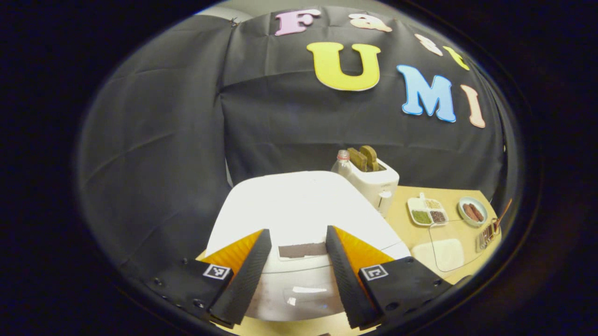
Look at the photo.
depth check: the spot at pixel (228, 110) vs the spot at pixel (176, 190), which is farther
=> the spot at pixel (228, 110)
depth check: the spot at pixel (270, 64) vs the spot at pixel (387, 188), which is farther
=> the spot at pixel (270, 64)
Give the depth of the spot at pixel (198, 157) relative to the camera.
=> 0.642 meters
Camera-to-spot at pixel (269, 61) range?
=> 0.582 meters
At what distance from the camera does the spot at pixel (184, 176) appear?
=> 0.566 meters
